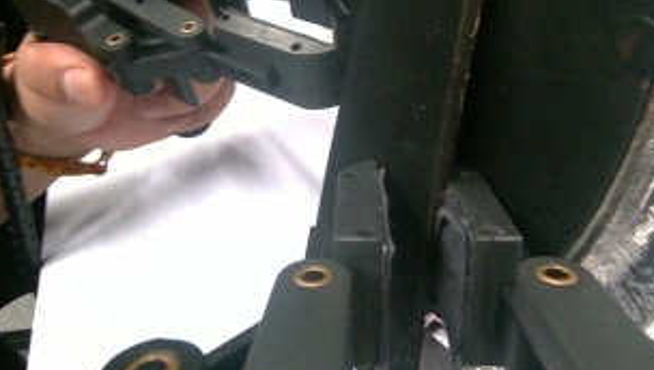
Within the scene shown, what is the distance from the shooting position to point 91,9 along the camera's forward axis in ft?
0.537

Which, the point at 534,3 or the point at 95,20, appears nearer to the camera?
the point at 534,3

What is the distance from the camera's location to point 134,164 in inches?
13.18

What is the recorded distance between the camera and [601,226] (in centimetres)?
7.8

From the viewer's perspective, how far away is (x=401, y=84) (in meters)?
0.093

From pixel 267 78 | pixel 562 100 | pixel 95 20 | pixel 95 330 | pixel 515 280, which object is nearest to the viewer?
pixel 515 280

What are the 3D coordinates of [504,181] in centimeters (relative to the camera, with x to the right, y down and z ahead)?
(3.5, -0.1, 9.0)

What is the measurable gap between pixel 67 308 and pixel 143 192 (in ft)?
0.259

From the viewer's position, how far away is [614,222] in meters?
0.080

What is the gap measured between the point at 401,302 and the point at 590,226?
0.125 ft

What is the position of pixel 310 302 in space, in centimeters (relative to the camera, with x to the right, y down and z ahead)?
(-0.2, 1.6, 6.5)

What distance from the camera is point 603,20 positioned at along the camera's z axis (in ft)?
0.274

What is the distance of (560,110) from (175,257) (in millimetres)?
199

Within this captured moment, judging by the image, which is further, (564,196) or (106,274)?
(106,274)

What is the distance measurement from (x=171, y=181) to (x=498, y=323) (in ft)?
0.825

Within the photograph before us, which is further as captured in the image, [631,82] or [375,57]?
[375,57]

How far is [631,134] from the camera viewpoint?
0.083 meters

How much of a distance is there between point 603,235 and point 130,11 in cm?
15.0

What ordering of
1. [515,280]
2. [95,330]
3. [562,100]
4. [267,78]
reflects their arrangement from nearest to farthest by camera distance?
[515,280], [562,100], [267,78], [95,330]

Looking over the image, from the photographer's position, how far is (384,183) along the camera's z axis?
0.326ft

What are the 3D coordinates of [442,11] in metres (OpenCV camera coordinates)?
(0.021, -0.031, 0.082)

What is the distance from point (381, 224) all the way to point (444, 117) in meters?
0.023

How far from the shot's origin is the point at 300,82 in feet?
0.459
